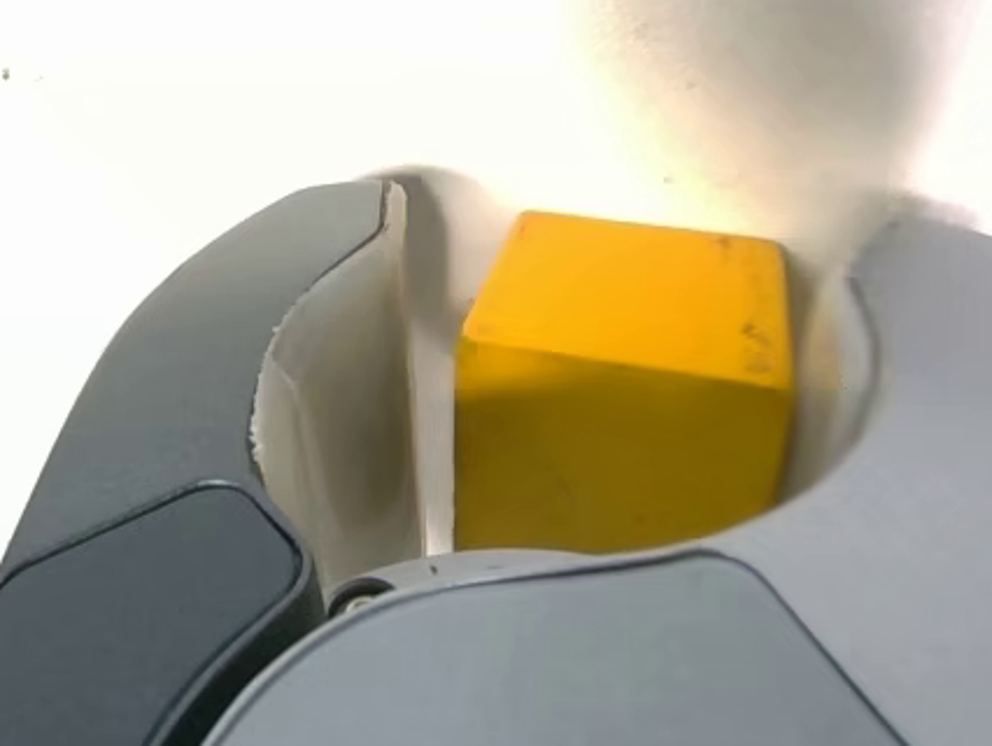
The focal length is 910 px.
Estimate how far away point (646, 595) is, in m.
0.059
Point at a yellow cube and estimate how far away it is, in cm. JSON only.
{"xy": [622, 371], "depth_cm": 10.6}
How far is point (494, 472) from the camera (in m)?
0.117
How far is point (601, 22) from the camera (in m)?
0.131
